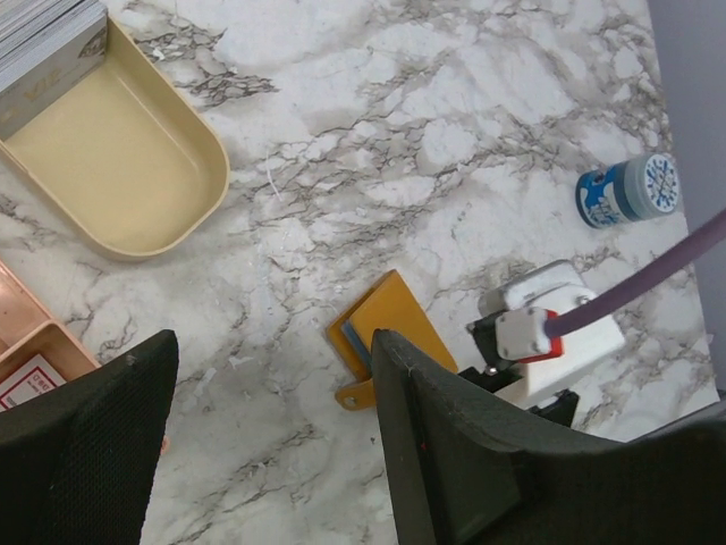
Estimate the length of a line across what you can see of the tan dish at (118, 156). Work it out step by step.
Physical size ≈ 10.4 cm
Opposite edges: (9, 165), (132, 42)
Apparent size = √((132 − 9)² + (165 − 42)²) = 174 px
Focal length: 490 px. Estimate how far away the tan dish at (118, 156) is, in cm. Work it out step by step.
Depth = focal length × physical size / apparent size = 490 × 10.4 / 174 = 29.3 cm
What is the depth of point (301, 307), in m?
0.374
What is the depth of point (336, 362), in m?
0.383
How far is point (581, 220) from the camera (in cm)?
53.0
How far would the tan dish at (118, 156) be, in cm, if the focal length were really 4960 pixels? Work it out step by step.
Depth = focal length × physical size / apparent size = 4960 × 10.4 / 174 = 296.5 cm
